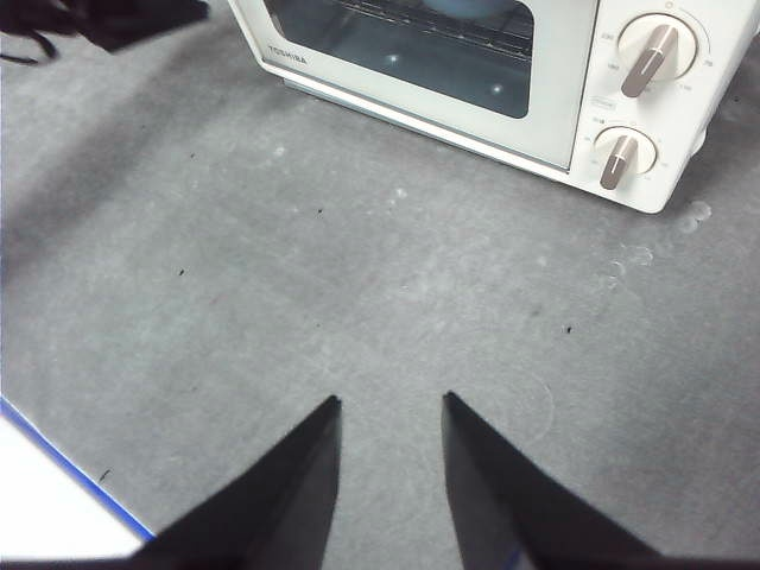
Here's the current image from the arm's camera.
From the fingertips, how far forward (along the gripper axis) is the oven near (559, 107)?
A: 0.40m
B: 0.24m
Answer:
B
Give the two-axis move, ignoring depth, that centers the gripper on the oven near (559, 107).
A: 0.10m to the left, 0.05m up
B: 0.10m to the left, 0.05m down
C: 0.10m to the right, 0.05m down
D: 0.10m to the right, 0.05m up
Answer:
D
